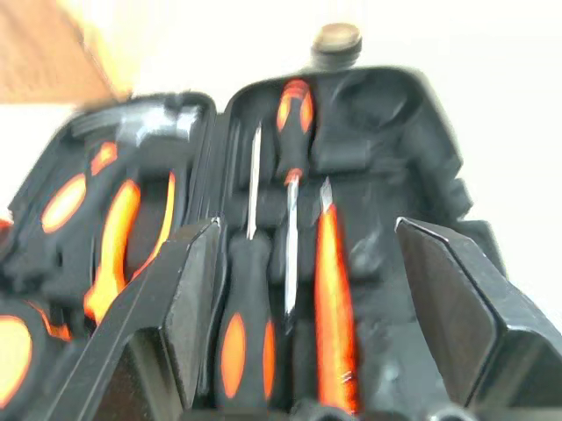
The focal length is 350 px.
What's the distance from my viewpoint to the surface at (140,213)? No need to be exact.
about 22 cm

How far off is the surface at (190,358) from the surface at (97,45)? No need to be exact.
about 28 cm

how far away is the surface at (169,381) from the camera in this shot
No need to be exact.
about 7 cm

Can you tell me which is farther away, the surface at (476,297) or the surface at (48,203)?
the surface at (48,203)

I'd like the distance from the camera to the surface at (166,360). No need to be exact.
about 6 cm

